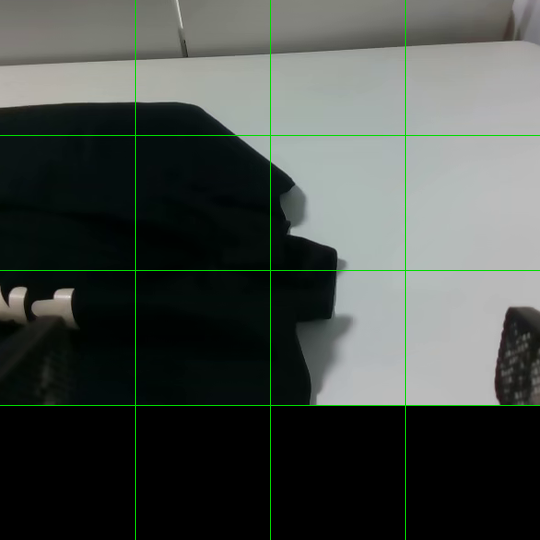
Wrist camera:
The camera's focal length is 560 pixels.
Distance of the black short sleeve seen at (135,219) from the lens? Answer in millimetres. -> approx. 468 millimeters
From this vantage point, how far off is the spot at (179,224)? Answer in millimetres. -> approx. 460 millimeters
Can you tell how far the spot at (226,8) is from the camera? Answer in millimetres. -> approx. 672 millimeters
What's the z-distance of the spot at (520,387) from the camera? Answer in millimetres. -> approx. 106 millimeters
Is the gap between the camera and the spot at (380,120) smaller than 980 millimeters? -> yep
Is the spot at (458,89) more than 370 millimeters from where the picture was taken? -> yep
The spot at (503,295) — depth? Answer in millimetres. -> approx. 429 millimeters
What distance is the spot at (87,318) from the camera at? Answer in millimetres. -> approx. 398 millimeters
